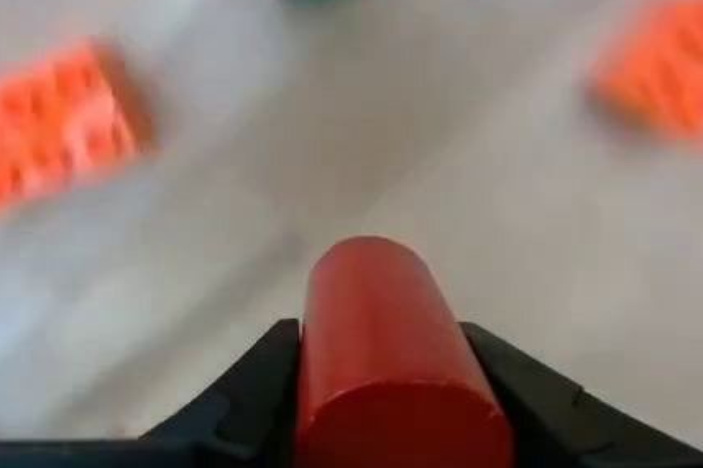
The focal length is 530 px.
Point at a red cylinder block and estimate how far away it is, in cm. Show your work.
Position in the image: (401, 437)
Endpoints: (299, 390), (490, 390)
Size in the image = 490 - 299 = 191 px
Physical size: about 2.5 cm
Depth = focal length * physical size / size in the image = 530 * 2.5 / 191 = 6.9 cm
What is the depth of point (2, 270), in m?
0.18
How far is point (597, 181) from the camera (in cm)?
17.6
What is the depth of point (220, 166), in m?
0.17
